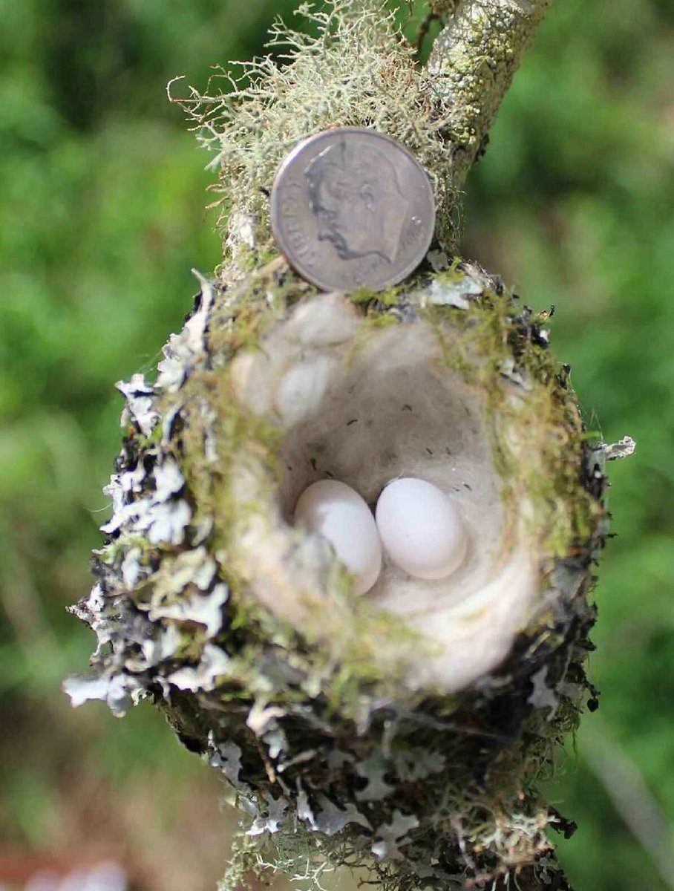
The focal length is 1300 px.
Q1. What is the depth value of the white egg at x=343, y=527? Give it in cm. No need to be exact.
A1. ~14 cm

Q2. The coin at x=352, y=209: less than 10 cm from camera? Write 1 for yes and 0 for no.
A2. 0

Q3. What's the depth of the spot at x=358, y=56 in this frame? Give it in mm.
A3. ~150 mm

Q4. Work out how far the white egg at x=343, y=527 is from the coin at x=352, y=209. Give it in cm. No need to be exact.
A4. ~3 cm

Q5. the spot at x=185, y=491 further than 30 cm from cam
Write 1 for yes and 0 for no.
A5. 0

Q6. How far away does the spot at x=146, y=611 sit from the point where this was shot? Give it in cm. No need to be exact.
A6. ~13 cm

